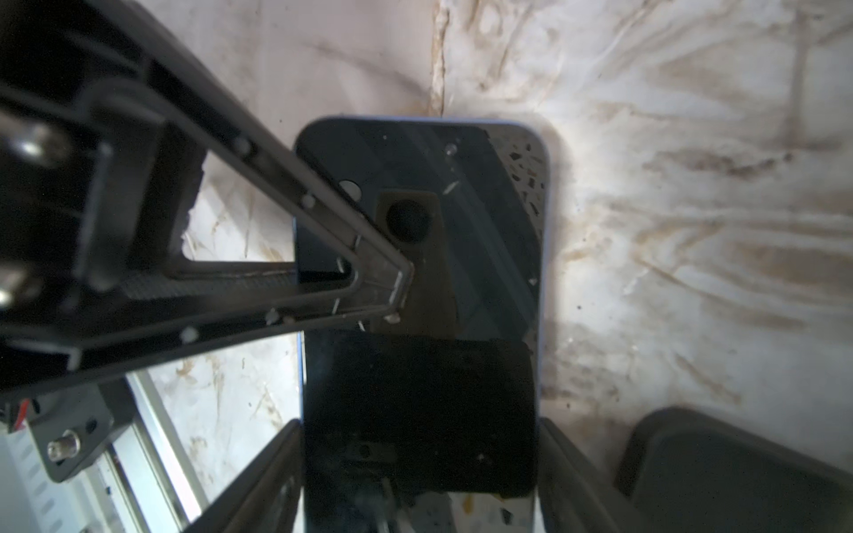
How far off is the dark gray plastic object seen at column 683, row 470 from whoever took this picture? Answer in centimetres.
8.1cm.
